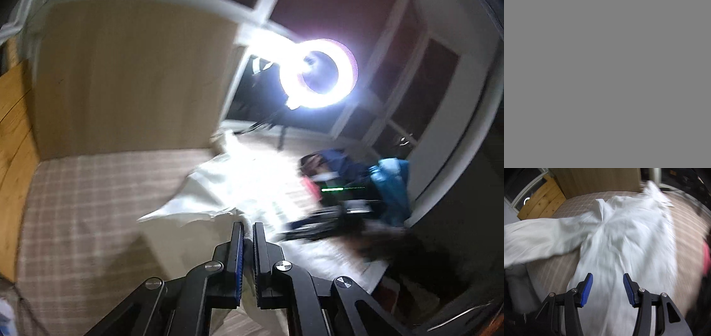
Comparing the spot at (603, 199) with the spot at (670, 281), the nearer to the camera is the spot at (670, 281).
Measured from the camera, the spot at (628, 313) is 17.0 cm away.
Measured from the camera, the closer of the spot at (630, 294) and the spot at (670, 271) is the spot at (630, 294).
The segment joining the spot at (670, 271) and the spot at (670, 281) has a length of 3.1 cm.
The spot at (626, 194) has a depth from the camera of 30.7 cm.
